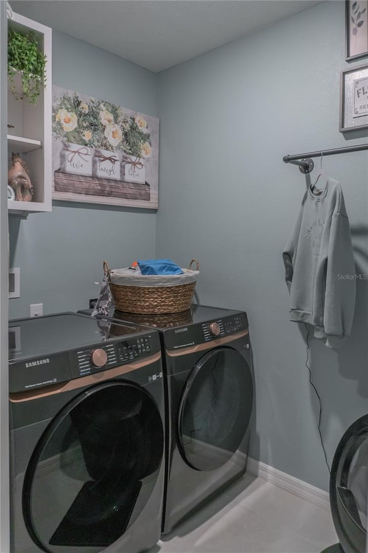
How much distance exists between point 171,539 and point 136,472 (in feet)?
1.50

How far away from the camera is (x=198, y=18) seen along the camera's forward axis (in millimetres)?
1975

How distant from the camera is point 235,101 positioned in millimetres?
2227

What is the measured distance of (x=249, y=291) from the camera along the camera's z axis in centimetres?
222

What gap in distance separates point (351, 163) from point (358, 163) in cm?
3

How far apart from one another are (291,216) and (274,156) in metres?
0.33

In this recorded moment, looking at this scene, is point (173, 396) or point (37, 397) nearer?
point (37, 397)

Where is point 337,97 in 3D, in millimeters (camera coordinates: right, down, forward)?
(694, -805, 1829)

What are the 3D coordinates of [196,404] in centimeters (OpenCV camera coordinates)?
(6, 57, 181)

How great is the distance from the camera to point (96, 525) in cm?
146

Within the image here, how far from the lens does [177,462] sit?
5.73 feet

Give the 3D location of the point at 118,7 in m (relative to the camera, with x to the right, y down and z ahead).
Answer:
(-0.31, -1.25, 1.88)

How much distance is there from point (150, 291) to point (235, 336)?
48cm

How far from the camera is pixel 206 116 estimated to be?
7.76ft

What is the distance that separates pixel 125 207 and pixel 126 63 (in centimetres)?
85

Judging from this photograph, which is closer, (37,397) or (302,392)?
(37,397)

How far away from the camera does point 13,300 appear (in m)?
1.99

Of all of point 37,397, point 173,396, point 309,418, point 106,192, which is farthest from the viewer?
point 106,192

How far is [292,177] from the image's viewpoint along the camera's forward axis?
2014 millimetres

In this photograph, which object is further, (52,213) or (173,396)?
(52,213)

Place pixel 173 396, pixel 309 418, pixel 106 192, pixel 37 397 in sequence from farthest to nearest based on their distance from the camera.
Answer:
1. pixel 106 192
2. pixel 309 418
3. pixel 173 396
4. pixel 37 397

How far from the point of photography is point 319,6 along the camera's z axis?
1.87 m

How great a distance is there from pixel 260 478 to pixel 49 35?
2.38 m
